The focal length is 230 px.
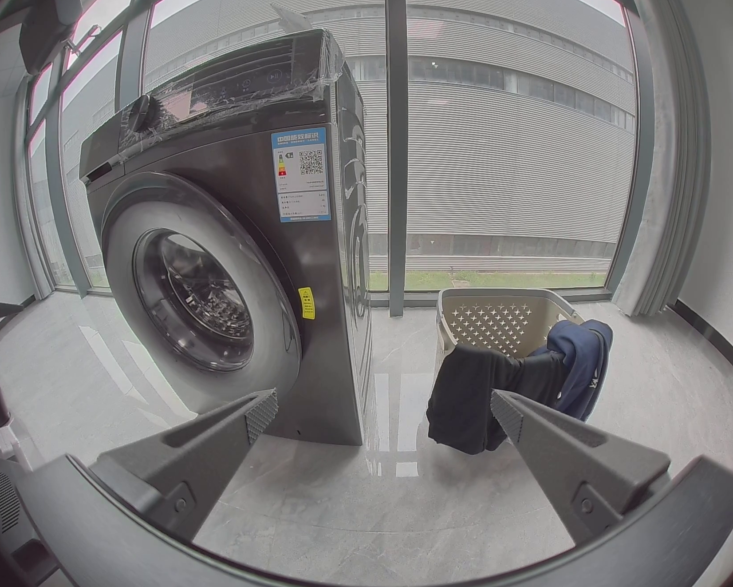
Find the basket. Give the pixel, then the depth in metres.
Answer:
(502, 319), 0.638 metres

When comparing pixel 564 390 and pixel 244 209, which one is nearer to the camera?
pixel 244 209

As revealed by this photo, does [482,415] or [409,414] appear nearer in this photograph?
[482,415]

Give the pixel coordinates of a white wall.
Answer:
(731, 201)

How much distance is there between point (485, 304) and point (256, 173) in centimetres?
63.7

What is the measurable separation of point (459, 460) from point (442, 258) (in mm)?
879

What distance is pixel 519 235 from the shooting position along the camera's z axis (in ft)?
3.363

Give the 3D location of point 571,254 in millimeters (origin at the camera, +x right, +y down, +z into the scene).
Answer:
(1190, -208, 1044)

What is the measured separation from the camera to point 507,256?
108.7 centimetres

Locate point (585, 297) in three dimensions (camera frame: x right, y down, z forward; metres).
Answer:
(1.340, 0.047, 1.077)

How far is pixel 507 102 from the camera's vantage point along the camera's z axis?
28.10 inches

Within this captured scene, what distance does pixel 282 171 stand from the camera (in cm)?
24.4

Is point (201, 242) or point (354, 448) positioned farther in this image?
point (354, 448)

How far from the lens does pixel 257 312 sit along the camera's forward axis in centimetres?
31.9

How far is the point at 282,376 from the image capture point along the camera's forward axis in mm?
363

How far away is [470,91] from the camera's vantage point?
2.343 feet

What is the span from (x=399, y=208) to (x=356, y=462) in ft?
2.804

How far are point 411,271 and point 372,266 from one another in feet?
0.668

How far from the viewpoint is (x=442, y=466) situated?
509 millimetres
